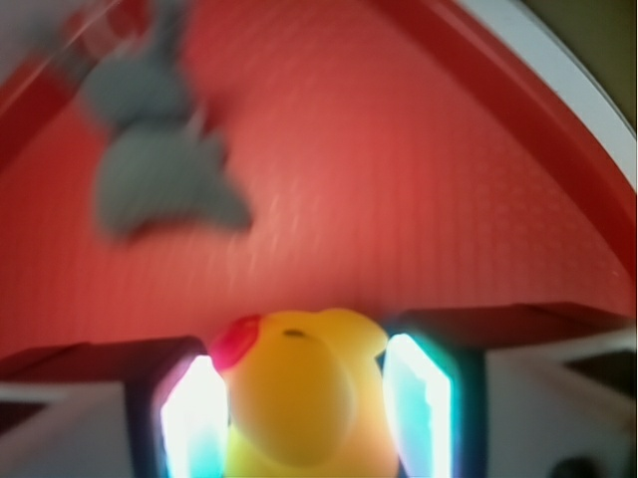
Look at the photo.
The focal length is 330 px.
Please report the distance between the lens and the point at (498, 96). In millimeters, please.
about 131 millimeters

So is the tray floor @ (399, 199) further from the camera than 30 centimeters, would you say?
no

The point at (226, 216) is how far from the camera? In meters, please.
about 0.120 meters

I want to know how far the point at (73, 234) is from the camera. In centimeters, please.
about 12.9 centimeters

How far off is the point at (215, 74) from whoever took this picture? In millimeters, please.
about 135 millimeters

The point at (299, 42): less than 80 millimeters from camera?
no

